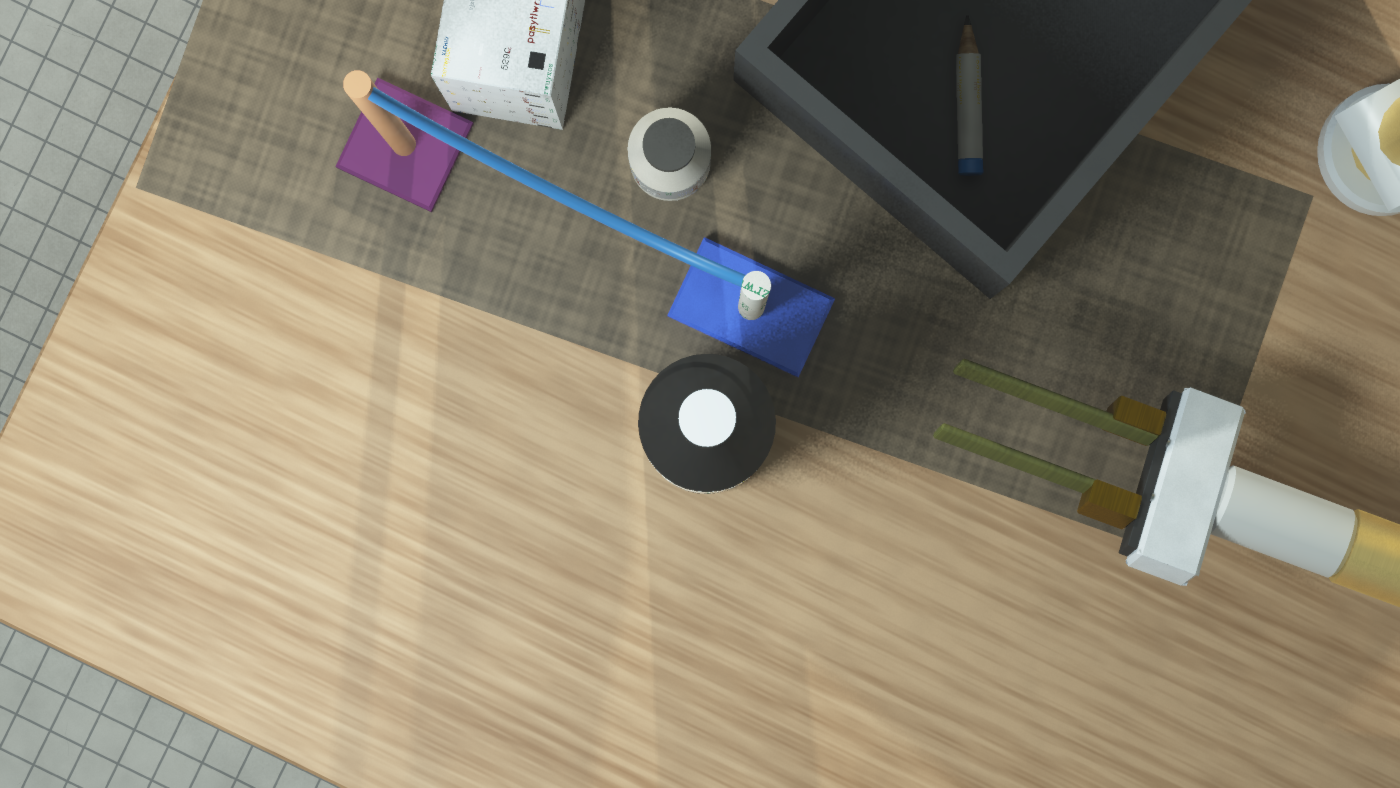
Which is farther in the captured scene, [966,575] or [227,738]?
[227,738]

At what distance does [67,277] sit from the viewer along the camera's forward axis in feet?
11.916

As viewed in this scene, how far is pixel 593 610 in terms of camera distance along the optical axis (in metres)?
2.679

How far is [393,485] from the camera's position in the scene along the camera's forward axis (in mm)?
2682

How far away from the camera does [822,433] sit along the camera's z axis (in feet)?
8.801

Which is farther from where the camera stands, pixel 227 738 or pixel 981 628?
pixel 227 738

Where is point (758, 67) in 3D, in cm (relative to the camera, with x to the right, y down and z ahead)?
(3.2, -18.1, 251.8)

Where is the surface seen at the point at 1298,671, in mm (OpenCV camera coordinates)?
(353, 164, 2678)

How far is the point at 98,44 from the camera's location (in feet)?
11.934

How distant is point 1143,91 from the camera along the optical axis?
255.1 cm

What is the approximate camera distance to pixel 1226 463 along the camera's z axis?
101.81 inches

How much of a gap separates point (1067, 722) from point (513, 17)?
0.550m

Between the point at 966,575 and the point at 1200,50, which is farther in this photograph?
the point at 966,575

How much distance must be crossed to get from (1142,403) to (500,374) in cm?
38.3

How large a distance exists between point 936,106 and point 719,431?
0.381 meters

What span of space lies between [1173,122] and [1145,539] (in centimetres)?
27.5

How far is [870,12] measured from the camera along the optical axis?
268.6cm

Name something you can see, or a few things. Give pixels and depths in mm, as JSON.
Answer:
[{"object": "bottle", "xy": [669, 154], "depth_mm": 2571}]
